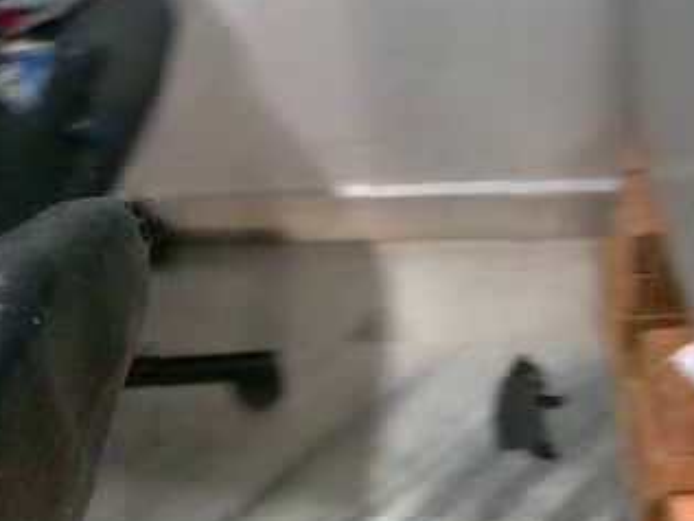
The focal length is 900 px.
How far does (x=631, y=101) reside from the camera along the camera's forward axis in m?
0.958

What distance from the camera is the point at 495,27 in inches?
38.10

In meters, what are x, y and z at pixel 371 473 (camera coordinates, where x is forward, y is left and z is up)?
(0.962, -0.025, -0.226)

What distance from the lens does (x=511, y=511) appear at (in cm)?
91.7

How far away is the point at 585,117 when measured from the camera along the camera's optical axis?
103.2cm

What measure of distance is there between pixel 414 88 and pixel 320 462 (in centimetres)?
43.4

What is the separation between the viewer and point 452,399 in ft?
3.325

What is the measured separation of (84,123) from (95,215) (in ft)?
1.980

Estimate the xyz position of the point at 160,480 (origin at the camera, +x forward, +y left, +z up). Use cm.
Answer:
(98.0, 20.0, -23.5)

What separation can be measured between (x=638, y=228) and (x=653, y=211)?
0.076ft

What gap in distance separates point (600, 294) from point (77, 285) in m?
1.062

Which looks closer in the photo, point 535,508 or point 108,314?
point 108,314

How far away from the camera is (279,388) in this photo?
3.379 ft

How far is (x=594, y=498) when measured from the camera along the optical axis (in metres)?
0.916

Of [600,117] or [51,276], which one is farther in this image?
[600,117]

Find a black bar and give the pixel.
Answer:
(195, 371)

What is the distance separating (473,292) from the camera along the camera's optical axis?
1117mm

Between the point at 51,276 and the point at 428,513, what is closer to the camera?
the point at 51,276
